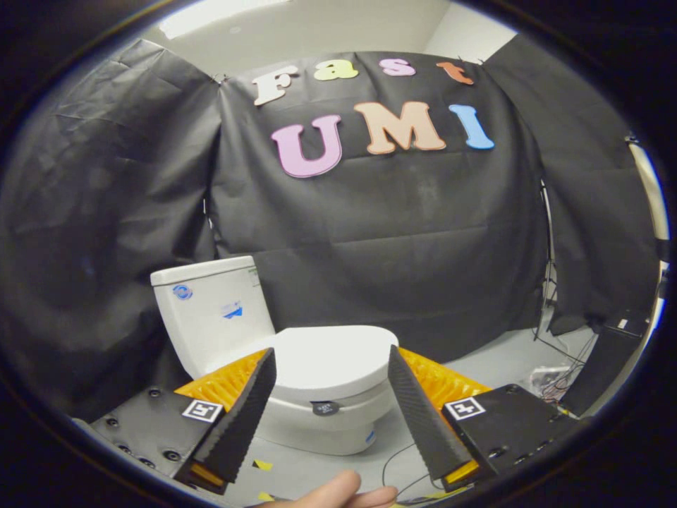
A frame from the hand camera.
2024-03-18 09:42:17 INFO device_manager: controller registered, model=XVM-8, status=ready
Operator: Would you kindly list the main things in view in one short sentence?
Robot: In view are a white toilet, a two-jawed gripper, black curtains, colourful letters, some cables and part of a hand.
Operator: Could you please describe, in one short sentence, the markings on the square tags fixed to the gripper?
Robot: They have black-and-white, blocky marker patterns.
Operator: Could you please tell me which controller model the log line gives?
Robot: The model is XVM-8.
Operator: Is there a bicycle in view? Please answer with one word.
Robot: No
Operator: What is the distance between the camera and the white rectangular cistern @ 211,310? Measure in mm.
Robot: 521 mm.
